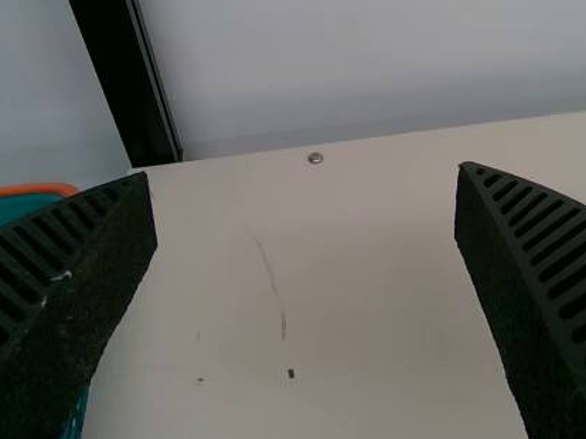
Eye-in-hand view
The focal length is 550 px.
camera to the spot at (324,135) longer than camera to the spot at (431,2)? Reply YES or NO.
YES.
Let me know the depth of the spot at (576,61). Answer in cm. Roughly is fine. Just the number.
52
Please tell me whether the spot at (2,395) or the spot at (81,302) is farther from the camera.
spot at (81,302)
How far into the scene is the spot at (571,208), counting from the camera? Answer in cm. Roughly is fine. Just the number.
10
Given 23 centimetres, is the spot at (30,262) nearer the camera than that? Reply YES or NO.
YES.
